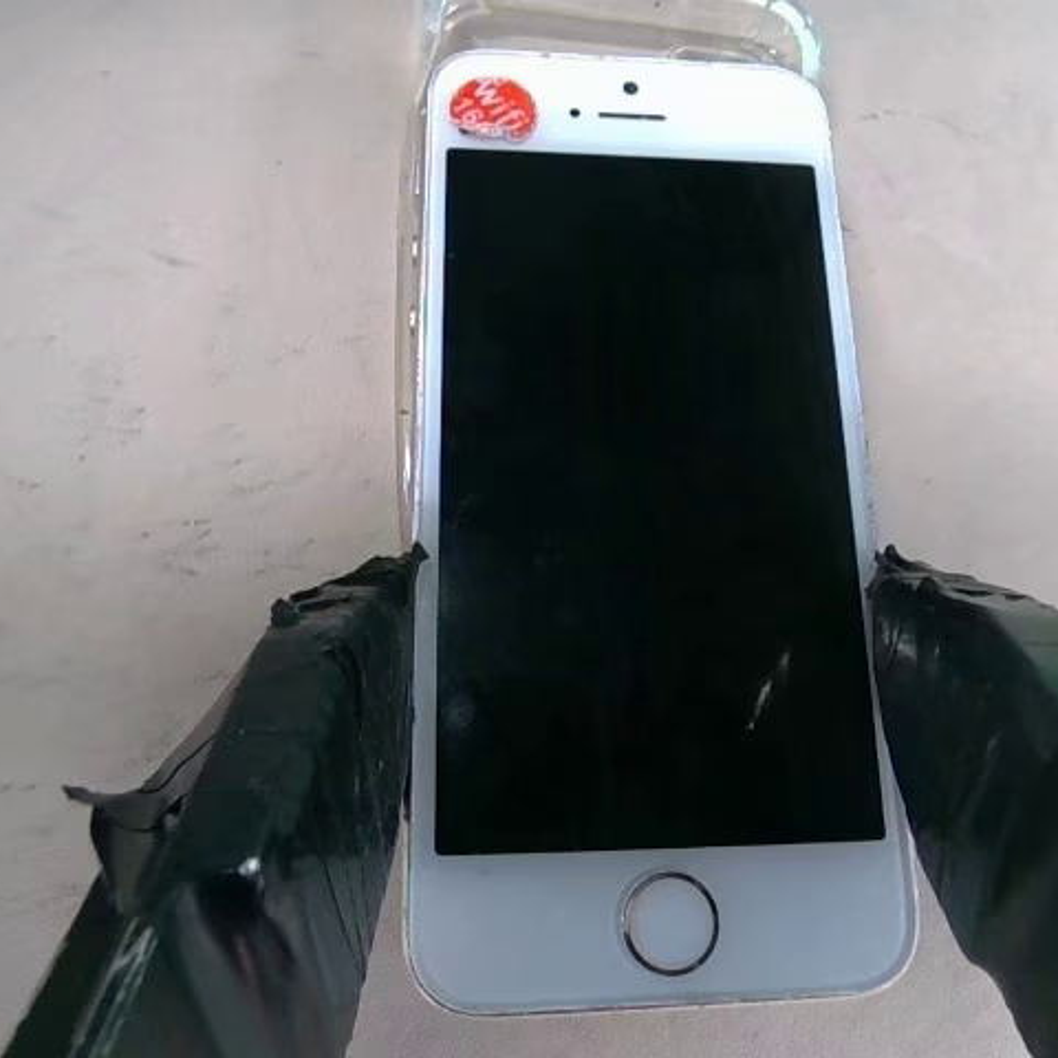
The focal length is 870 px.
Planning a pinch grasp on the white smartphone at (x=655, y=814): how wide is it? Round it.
approximately 2 inches
